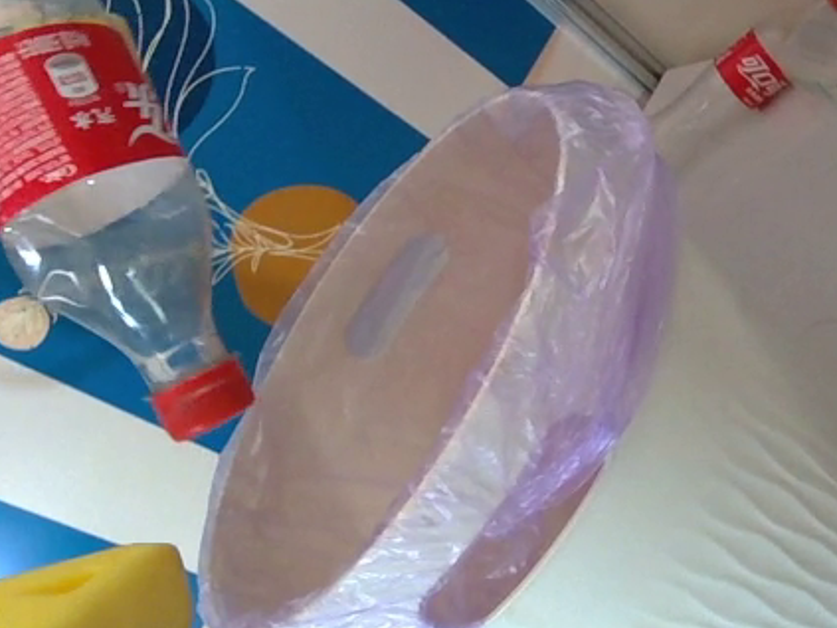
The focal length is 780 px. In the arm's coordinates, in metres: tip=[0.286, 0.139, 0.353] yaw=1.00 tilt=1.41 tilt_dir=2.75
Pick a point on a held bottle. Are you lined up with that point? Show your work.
Held bottle: at (64, 98)
Spot straight below the gripper: below the picture
Error right in the picture ≈ -0.101 m
Error up in the picture ≈ 0.159 m
Picture right, in the arm's axes = (cos(yaw), sin(yaw)) = (cos(1.00), sin(1.00)) = (0.540, 0.841)
Picture up, in the arm's axes = (-sin(yaw), cos(yaw)) = (-0.841, 0.540)
Move = error right · picture right + error up · picture up = -0.101 · (0.540, 0.841) + 0.159 · (-0.841, 0.540) = (-0.188, 0.001) m
New position = tip + move = (0.286, 0.139) + (-0.188, 0.001) = (0.098, 0.140) m
Length of the move = √((-0.188)² + 0.001²) = 0.188 m
Lined up (within 0.02 m)? 0.188 ≥ 0.02, so no
